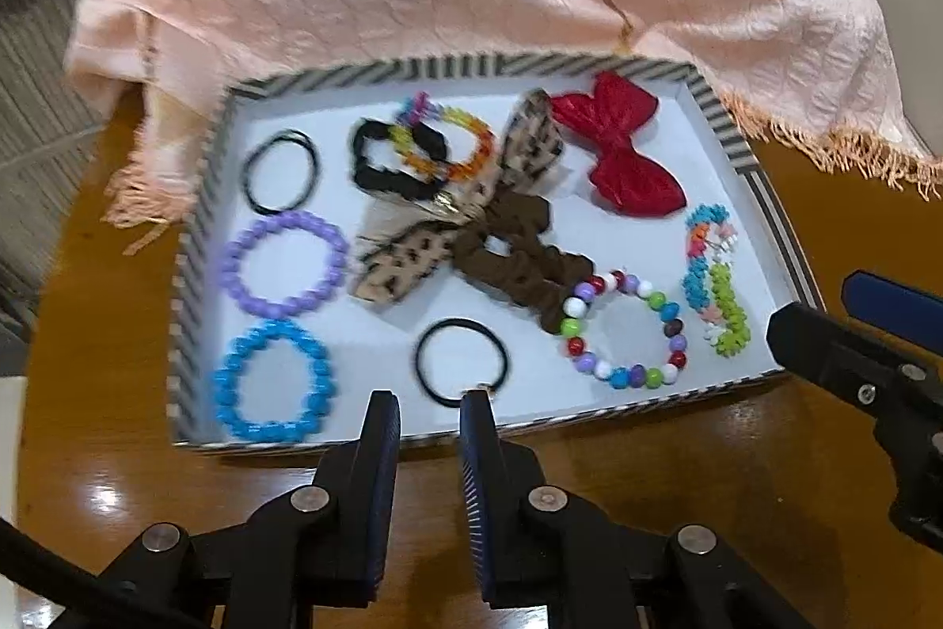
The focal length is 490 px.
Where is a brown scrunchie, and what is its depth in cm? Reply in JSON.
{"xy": [539, 276], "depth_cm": 22.6}
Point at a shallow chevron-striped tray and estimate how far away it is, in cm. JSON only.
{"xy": [693, 136], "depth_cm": 30.3}
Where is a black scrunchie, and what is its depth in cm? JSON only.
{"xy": [372, 179], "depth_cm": 26.6}
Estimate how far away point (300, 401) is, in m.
0.220
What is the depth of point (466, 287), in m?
0.248
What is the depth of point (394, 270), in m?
0.214
